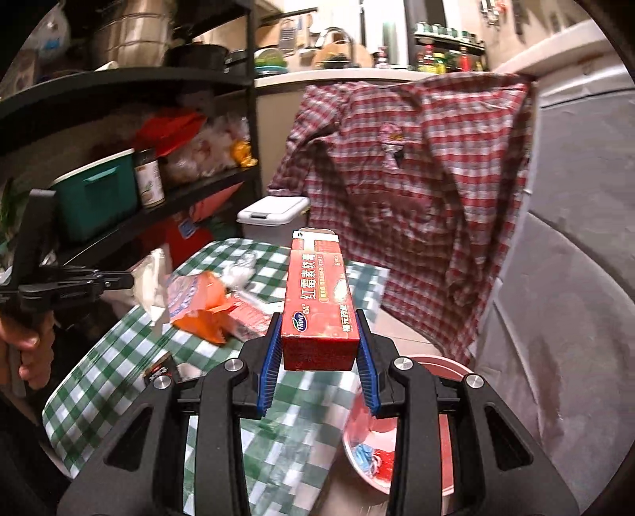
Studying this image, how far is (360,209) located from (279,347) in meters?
0.734

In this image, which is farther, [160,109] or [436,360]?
[160,109]

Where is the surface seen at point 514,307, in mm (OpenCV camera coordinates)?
(342, 82, 314)

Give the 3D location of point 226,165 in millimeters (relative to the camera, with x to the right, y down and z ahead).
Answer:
(-360, -373, 859)

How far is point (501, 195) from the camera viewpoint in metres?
0.377

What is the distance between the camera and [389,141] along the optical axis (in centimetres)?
63.1

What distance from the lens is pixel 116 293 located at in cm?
45.0

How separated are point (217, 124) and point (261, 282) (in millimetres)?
733

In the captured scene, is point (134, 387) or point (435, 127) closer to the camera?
point (134, 387)

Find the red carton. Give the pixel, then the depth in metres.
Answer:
[318,302], 0.115 metres

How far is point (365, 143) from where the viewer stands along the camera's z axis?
698 mm

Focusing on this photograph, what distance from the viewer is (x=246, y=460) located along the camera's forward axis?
20.2 centimetres

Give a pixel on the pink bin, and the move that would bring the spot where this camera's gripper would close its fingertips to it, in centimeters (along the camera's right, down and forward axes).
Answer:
(381, 440), offset (15.2, 39.3, 32.1)

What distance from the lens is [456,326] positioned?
1.988 ft

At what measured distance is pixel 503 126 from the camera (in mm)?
311

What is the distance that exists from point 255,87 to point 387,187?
0.640 m

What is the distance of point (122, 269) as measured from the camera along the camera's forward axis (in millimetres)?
480

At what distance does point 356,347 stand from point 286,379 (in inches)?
9.94

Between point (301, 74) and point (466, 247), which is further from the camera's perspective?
point (301, 74)
